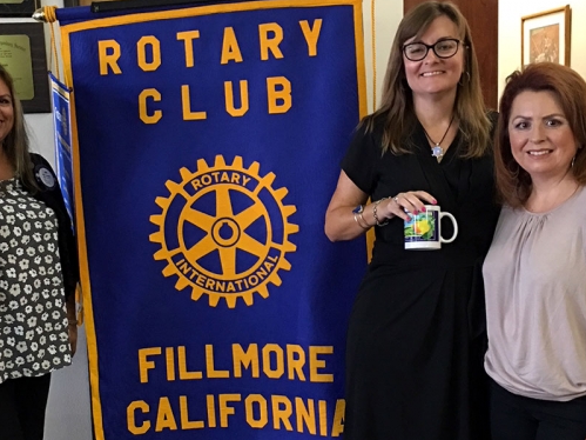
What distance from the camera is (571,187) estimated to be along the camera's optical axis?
130cm

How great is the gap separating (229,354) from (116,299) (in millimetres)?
365

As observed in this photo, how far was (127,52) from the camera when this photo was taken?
5.90 feet

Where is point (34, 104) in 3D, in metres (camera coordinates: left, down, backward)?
(0.86, -0.39, -2.14)

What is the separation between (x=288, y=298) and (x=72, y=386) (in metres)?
0.99

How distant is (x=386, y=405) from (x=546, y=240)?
54 cm

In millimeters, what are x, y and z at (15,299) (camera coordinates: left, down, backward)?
(703, 201, -1622)

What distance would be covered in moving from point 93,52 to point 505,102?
1106mm

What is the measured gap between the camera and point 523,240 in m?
1.33

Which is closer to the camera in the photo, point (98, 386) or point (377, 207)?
point (377, 207)

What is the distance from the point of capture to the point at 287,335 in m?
1.87

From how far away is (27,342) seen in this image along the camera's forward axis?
1.65 meters

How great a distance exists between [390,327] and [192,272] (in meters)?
0.62

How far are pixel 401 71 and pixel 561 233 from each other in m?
0.55

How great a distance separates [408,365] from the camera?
152cm

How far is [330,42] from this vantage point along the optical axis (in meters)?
1.80

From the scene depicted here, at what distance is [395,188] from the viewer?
154cm

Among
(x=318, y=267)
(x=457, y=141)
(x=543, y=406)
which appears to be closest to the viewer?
(x=543, y=406)

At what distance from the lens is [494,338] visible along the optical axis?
1.38 metres

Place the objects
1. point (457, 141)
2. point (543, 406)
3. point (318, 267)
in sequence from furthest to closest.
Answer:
1. point (318, 267)
2. point (457, 141)
3. point (543, 406)

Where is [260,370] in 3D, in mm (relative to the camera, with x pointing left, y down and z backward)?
(96, 434, -1889)

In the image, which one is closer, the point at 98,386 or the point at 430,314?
the point at 430,314
